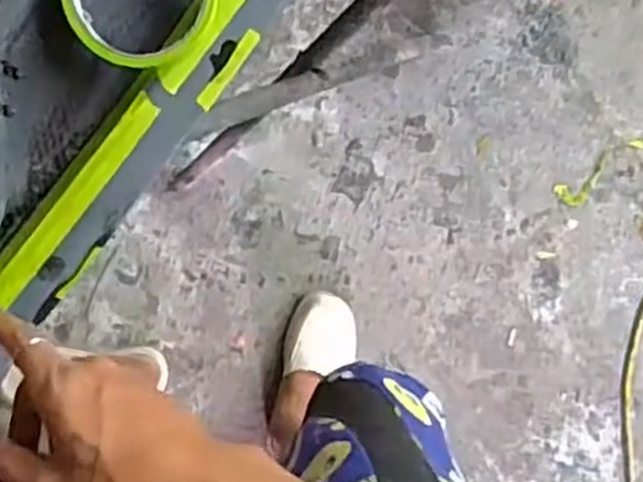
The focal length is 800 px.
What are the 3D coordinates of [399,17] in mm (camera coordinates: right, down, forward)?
(131, -378, 1315)

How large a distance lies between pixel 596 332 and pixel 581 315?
0.037 m

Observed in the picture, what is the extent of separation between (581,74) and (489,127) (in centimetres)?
18.7

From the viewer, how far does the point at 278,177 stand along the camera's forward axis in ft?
4.399

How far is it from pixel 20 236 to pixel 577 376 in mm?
1093

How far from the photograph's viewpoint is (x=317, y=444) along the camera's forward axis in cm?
77.3

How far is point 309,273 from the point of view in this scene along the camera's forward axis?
1349 millimetres

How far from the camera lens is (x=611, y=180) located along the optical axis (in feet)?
4.496

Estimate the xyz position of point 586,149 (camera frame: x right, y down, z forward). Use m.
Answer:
(0.451, -0.160, 1.360)

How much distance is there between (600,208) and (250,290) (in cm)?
60.7

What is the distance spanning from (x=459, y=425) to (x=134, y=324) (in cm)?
56.0

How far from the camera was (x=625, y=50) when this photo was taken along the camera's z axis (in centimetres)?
137.2

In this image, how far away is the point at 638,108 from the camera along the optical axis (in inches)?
54.24

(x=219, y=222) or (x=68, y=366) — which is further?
(x=219, y=222)

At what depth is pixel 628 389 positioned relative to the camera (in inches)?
54.62

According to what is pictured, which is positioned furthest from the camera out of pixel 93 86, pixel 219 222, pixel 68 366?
pixel 219 222

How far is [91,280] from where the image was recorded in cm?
132.7

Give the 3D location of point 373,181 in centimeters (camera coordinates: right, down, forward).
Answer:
(8.7, -10.4, 134.7)

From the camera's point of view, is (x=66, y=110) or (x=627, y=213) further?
(x=627, y=213)

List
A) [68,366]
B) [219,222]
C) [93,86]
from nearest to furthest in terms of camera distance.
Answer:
[68,366]
[93,86]
[219,222]

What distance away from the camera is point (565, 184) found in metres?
1.365

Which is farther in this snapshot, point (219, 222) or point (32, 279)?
point (219, 222)

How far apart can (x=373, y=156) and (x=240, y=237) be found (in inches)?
10.20
